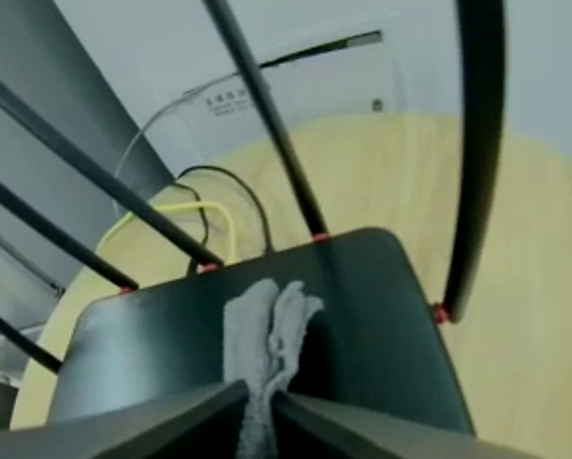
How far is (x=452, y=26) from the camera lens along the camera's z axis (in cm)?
30.7

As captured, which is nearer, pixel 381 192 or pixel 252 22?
pixel 381 192

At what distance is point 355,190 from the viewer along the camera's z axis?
27.5 centimetres

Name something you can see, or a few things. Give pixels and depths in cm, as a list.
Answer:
- crumpled grey cloth [272, 315]: 12.2 cm
- flat black router [373, 319]: 14.1 cm

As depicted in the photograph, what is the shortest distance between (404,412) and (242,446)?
66 millimetres

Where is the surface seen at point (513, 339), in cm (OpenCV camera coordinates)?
(13.4, 6.4, 14.8)

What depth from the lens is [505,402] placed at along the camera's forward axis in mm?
128

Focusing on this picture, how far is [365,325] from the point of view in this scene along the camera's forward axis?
0.14 meters

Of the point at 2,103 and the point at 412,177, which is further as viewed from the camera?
the point at 412,177

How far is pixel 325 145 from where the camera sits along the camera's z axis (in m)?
0.34

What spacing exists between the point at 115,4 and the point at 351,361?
0.49 m

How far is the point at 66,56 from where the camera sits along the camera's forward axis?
0.49 m

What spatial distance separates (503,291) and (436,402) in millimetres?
104

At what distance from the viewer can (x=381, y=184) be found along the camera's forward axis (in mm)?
270

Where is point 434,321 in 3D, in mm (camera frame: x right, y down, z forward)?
(71, 43, 132)

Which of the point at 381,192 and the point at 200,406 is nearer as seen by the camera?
the point at 200,406

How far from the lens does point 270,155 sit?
0.37 m

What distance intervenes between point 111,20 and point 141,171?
0.40m
